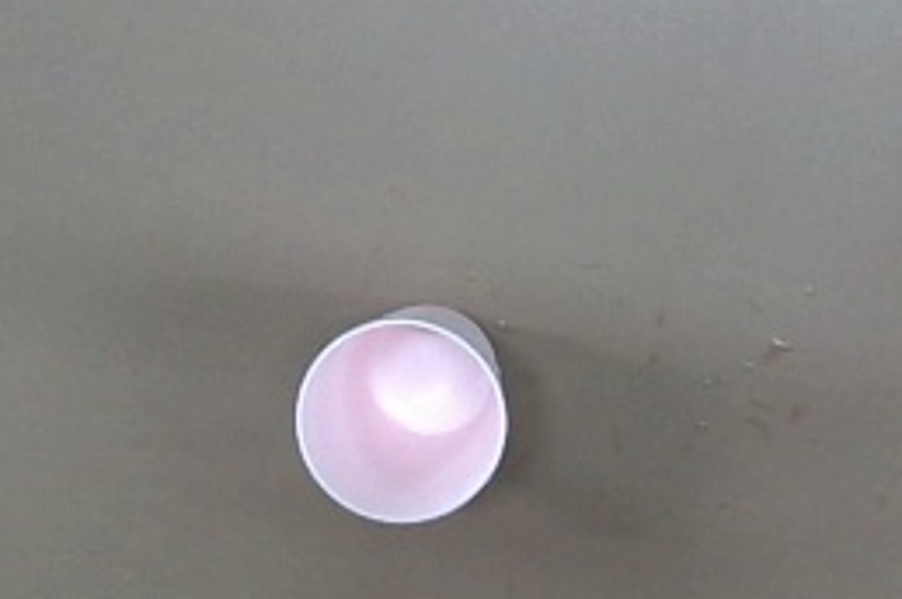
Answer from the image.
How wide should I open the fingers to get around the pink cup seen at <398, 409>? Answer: That'd be about 0.086 meters.
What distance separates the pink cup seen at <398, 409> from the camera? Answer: The depth is 0.569 meters.
